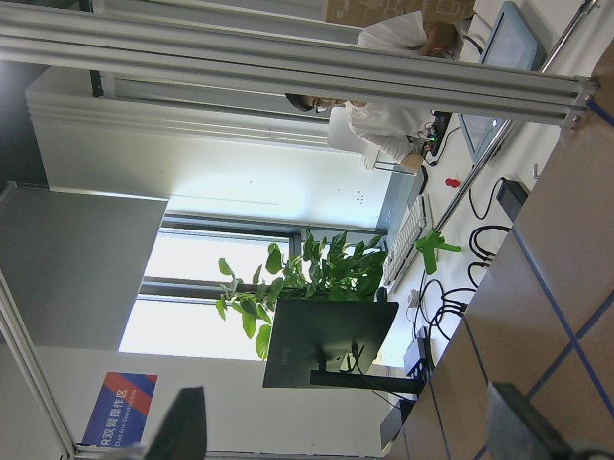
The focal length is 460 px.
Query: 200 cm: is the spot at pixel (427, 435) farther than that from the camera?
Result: no
